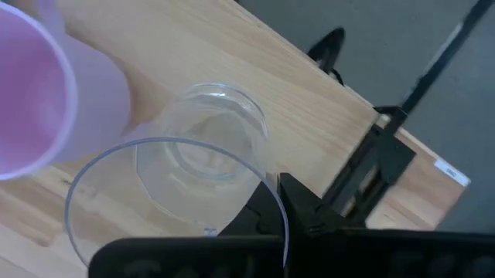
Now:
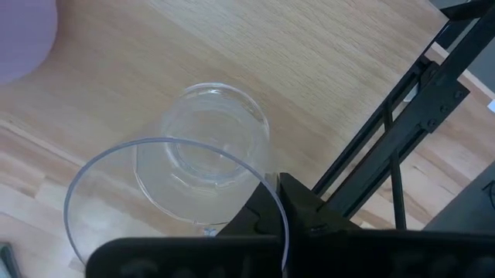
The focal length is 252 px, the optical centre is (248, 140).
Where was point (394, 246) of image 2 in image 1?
on the gripper
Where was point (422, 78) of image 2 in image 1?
[377, 141]
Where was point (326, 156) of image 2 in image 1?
hidden
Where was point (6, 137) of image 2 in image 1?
[34, 190]
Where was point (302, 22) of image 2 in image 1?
[287, 114]
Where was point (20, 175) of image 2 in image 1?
[39, 226]
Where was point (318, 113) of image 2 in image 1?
[299, 172]
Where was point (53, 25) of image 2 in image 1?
[127, 117]
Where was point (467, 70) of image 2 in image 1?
[413, 137]
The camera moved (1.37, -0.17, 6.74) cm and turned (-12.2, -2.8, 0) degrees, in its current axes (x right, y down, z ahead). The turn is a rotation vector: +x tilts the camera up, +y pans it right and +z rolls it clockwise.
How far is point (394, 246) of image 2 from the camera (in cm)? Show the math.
Match in image 1: it moves with the camera, so can't triangulate
Estimated depth: about 3.4 cm
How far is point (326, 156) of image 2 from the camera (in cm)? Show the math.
Match in image 1: hidden, so can't triangulate
Estimated depth: about 16.7 cm
